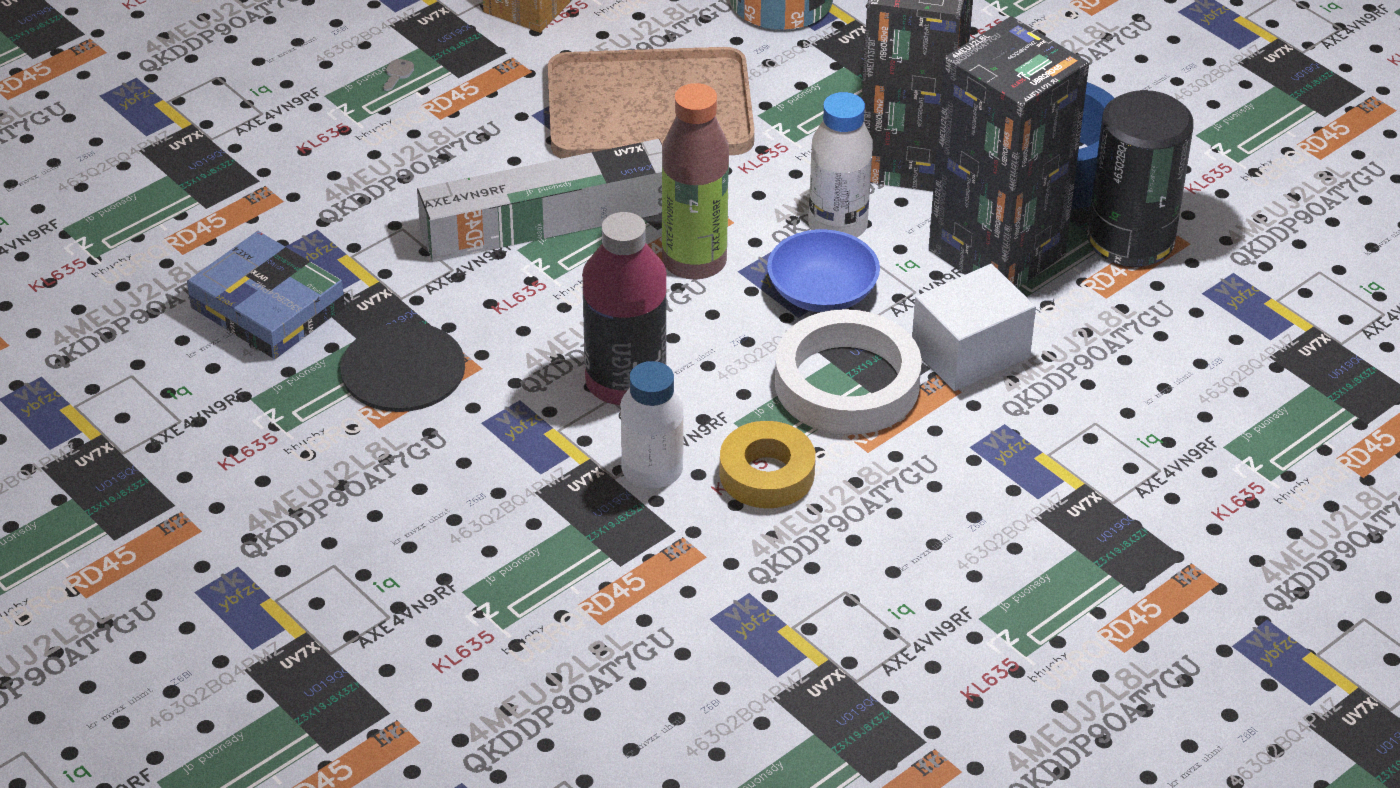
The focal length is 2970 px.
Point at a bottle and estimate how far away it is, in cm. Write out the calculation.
Pixel: (622, 307)
Opposite edges: (583, 308), (666, 308)
Size in the image = 666 - 583 = 83 px
True size ≈ 5.8 cm
Distance = focal length · true size / size in the image = 2970 · 5.8 / 83 = 207.5 cm
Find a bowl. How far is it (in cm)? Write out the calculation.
Pixel: (823, 270)
Opposite edges: (768, 271), (879, 271)
Size in the image = 879 - 768 = 111 px
True size ≈ 8.2 cm
Distance = focal length · true size / size in the image = 2970 · 8.2 / 111 = 219.4 cm
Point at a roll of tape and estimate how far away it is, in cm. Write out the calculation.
Pixel: (847, 408)
Opposite edges: (775, 372), (920, 372)
Size in the image = 920 - 775 = 145 px
True size ≈ 10.3 cm
Distance = focal length · true size / size in the image = 2970 · 10.3 / 145 = 211.0 cm
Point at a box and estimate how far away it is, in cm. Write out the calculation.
Pixel: (540, 200)
Opposite edges: (420, 226), (661, 176)
Size in the image = √((661 - 420)² + (226 - 176)²) = 246 px
True size ≈ 18.6 cm
Distance = focal length · true size / size in the image = 2970 · 18.6 / 246 = 224.6 cm
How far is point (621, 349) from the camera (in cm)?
207.4
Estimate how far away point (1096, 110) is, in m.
2.293
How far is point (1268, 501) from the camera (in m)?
2.050
